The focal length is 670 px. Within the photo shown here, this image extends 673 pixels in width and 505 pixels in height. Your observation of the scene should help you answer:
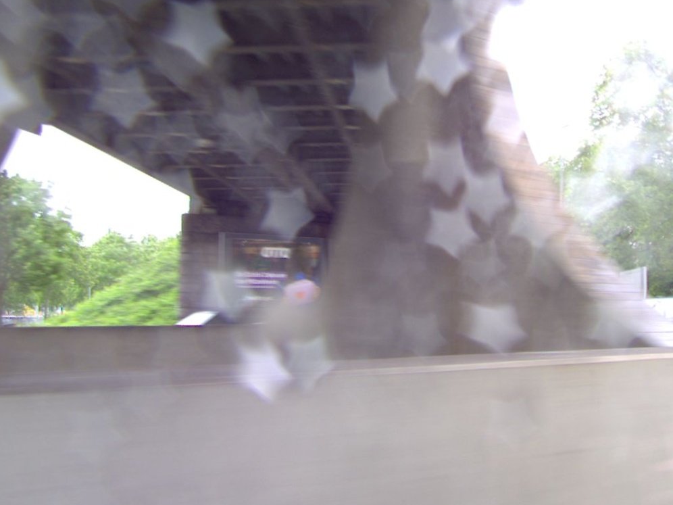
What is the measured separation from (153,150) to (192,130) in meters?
3.13

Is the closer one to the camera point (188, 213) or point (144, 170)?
point (144, 170)

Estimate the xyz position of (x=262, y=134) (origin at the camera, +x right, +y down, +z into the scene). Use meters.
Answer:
(-1.64, -2.51, 15.16)

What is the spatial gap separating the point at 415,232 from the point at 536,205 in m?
1.60

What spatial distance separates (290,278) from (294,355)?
15.2 meters

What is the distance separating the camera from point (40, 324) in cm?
896

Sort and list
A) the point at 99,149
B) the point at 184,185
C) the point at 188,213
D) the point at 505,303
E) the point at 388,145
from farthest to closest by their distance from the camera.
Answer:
the point at 188,213
the point at 184,185
the point at 99,149
the point at 388,145
the point at 505,303

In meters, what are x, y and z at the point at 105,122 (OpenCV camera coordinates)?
(-5.58, -3.01, 16.60)

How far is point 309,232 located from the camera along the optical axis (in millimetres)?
25166

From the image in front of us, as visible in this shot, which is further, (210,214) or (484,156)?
(210,214)

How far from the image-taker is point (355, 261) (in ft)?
25.5

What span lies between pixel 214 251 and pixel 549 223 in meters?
18.8

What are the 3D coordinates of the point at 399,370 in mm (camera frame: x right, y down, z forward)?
(666, 1186, 6899)

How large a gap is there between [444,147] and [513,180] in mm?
971

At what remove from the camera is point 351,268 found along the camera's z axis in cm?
792

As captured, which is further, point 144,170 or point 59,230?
point 59,230

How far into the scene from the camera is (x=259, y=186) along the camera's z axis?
24195 mm

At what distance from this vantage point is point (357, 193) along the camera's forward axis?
7.75 m

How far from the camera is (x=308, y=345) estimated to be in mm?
8839

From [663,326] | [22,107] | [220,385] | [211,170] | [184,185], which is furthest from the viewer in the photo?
[184,185]

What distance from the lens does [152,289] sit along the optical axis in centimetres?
2877

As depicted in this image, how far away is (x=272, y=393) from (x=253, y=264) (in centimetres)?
1403

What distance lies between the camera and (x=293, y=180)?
20454 mm
